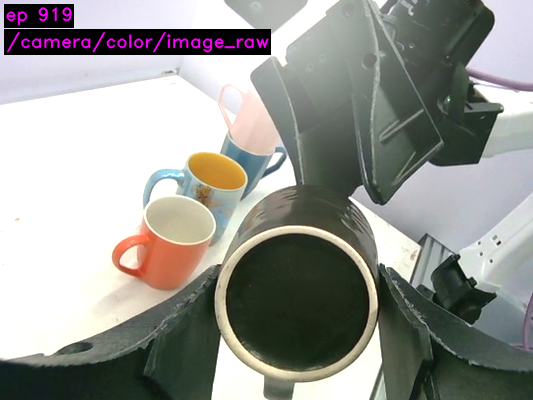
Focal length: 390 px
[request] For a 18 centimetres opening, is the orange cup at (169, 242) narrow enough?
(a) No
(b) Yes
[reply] (b) Yes
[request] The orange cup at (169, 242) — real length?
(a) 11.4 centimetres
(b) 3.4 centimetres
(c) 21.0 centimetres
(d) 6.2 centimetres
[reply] (a) 11.4 centimetres
